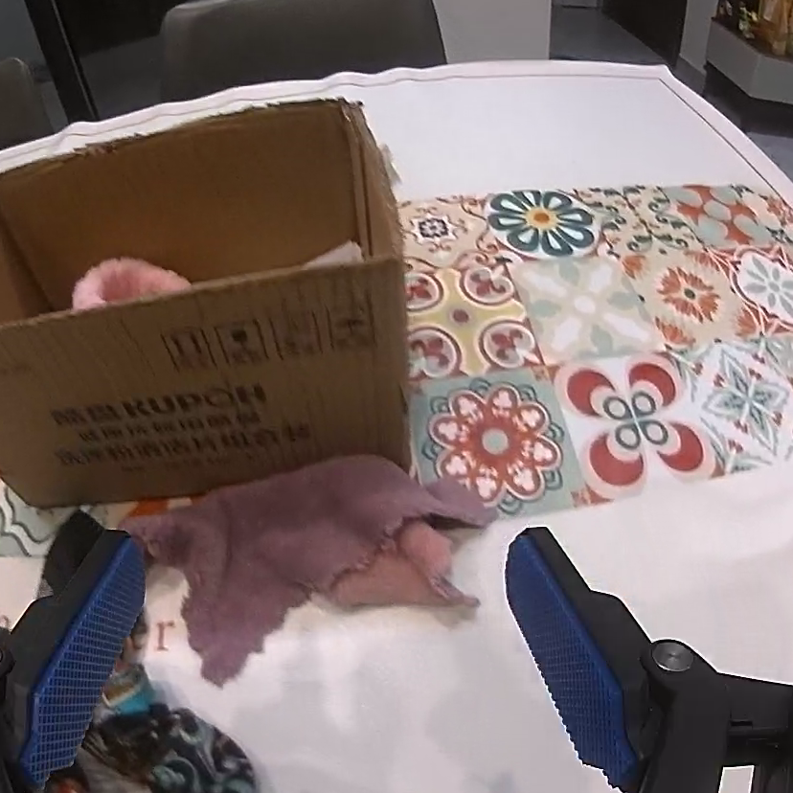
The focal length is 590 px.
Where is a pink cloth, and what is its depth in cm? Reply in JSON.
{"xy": [115, 278], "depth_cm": 35.1}
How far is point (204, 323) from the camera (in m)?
0.220
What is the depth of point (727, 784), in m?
0.186
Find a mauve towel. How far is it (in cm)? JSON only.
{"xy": [344, 529], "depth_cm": 27.9}
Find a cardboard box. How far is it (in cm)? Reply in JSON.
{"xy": [269, 369], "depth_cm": 24.5}
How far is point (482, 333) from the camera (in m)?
0.383
